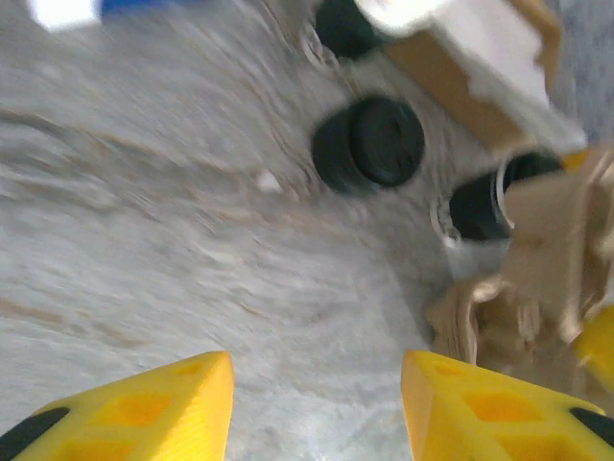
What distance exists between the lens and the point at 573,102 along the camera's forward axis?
63.0 centimetres

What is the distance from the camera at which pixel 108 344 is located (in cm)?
25.9

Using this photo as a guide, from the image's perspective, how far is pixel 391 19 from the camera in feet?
0.969

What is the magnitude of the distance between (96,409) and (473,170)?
1.604 ft

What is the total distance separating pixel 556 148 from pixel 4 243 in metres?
0.527

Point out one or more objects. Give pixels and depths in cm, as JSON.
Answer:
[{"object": "marble table", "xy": [144, 240], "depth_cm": 28.0}, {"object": "black lid", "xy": [369, 142], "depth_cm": 31.3}]

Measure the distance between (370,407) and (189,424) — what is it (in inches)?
12.70

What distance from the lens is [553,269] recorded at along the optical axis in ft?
0.622

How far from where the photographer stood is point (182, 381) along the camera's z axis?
0.240 feet

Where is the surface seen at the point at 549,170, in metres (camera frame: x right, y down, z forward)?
(0.212, -0.054, 0.333)

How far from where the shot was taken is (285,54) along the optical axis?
0.367 meters

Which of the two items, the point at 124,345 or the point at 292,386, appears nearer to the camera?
the point at 124,345

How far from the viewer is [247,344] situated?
30.5 centimetres

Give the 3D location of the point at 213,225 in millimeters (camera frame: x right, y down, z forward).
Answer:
(-80, -5, 307)

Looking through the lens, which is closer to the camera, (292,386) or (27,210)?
(27,210)

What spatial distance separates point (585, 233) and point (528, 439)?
15.7 centimetres

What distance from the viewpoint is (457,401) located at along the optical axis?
65 millimetres

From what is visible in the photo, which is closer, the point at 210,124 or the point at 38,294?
the point at 38,294
